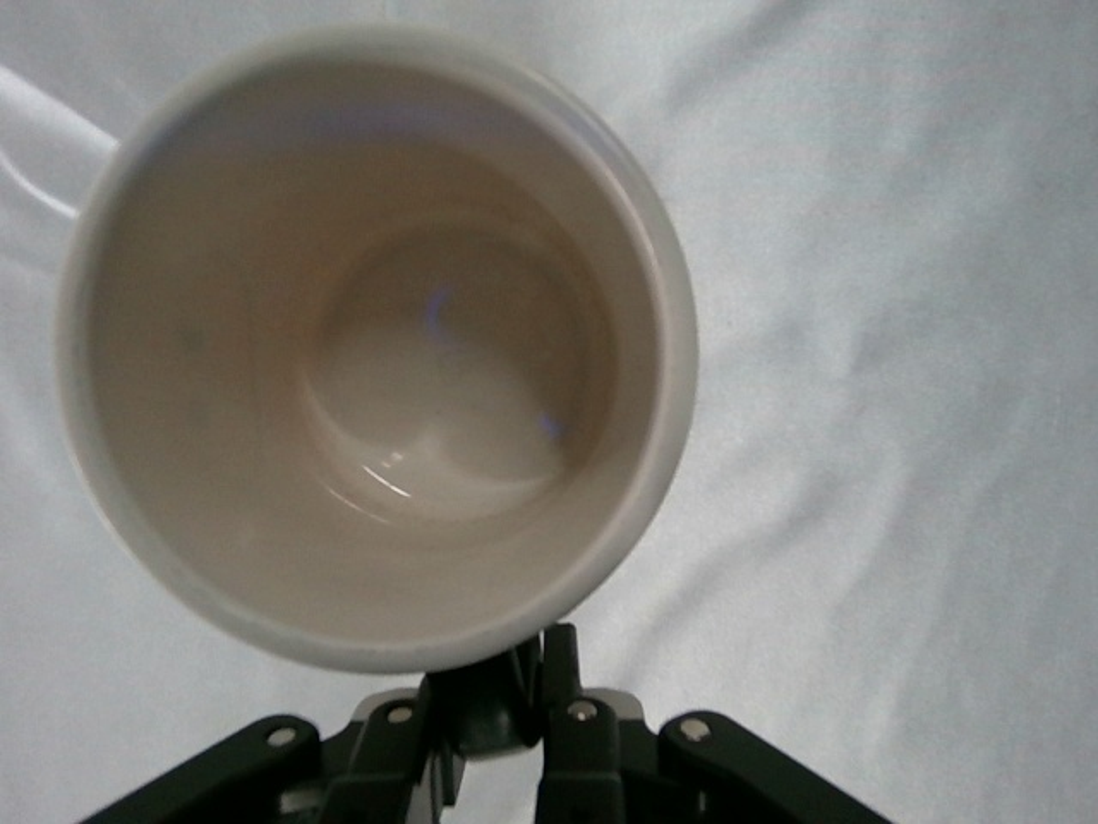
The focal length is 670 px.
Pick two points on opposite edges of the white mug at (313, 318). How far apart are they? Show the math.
Physical size ~ 14.6 cm
Opposite edges: (87, 205), (662, 493)
Apparent size = sqrt((662 - 87)**2 + (493 - 205)**2) = 643 px
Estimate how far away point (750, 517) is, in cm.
22.2
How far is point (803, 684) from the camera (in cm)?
22.8
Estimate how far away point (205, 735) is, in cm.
22.3
